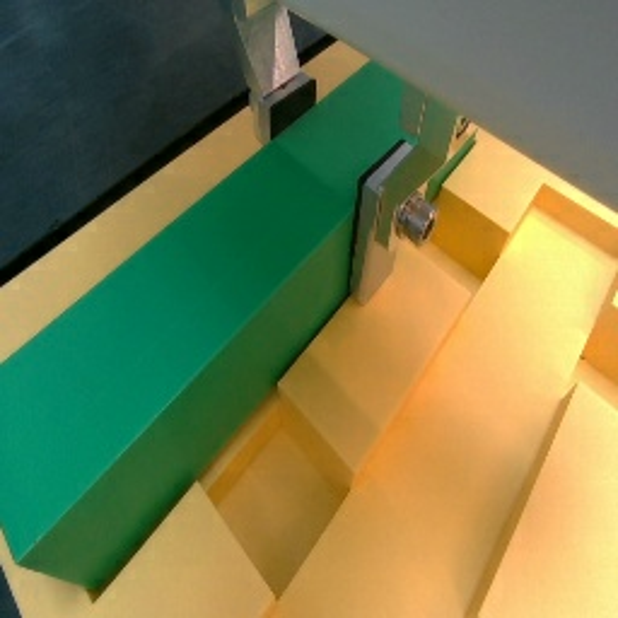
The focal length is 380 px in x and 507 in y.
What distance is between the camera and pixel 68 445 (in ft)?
0.272

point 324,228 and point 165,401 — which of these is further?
point 324,228

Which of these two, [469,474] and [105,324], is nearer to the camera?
[105,324]

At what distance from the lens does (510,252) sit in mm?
162

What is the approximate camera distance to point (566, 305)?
0.495ft

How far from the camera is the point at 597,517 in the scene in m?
0.106

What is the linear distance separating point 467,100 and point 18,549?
0.104 metres

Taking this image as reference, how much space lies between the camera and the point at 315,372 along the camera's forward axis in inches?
4.94

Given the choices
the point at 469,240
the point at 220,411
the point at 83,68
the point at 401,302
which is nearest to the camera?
the point at 220,411

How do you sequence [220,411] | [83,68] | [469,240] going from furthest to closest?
[83,68] → [469,240] → [220,411]

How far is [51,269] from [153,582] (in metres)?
0.100

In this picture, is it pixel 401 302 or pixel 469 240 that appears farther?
pixel 469 240

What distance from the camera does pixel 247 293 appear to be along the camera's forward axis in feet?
0.328

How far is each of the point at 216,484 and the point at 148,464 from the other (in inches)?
1.31

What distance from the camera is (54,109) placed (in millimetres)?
219

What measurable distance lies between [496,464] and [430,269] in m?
0.056

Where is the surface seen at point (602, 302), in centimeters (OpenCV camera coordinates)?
(12.2, -0.3, 15.2)

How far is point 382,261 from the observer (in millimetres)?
131

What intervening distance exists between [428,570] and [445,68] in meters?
0.099

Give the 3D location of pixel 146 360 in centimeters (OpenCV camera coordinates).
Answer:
(-3.8, 0.9, 9.2)

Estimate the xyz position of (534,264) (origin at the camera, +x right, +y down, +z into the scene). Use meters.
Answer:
(0.099, -0.015, 0.159)

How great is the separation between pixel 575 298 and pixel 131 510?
0.171 m

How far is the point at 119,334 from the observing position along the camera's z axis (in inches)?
3.73
